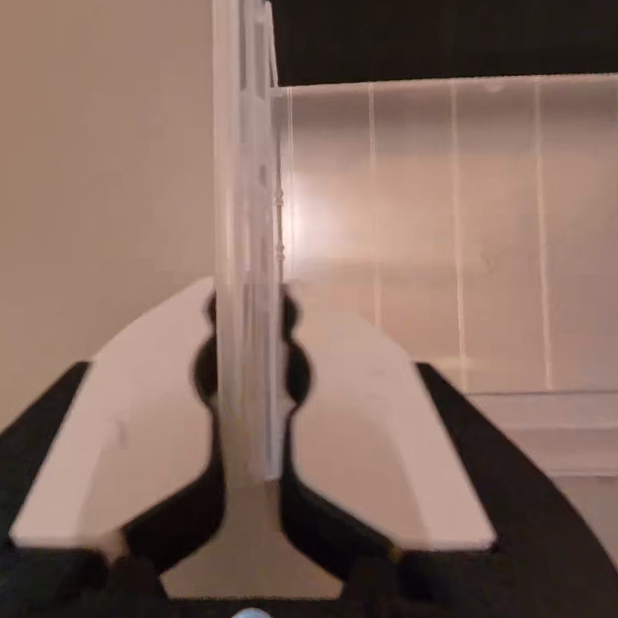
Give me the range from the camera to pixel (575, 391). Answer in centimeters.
20.4 centimeters
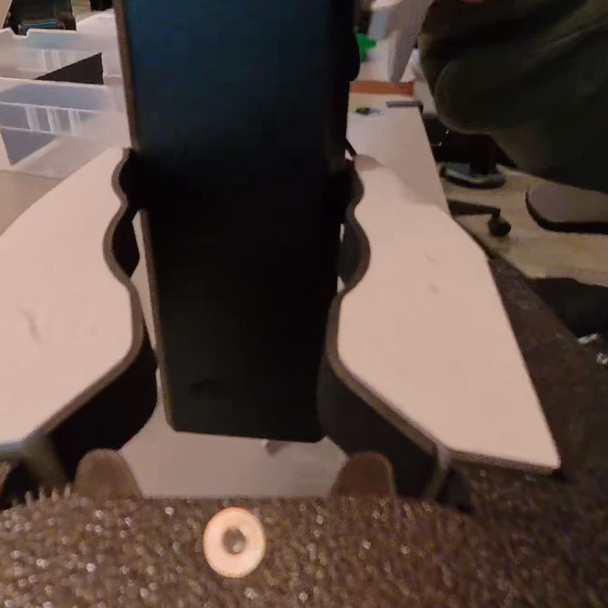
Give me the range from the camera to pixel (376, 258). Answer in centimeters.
9.2 centimeters
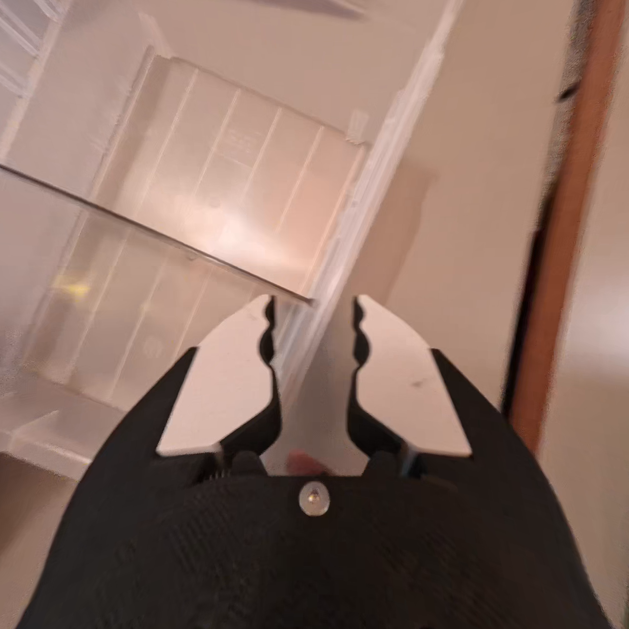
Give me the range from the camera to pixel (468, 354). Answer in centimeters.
21.1 centimeters
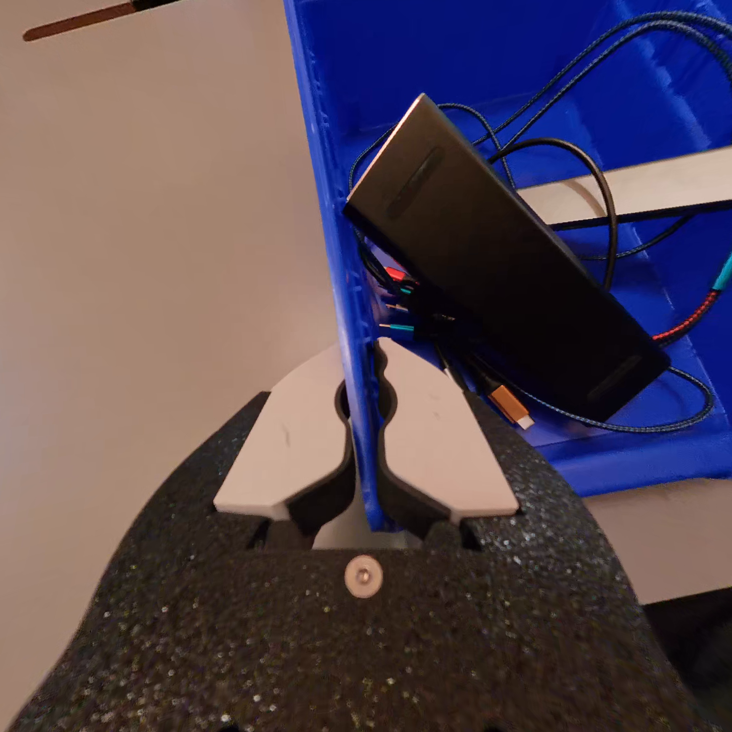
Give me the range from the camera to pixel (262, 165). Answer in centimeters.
25.2 centimeters
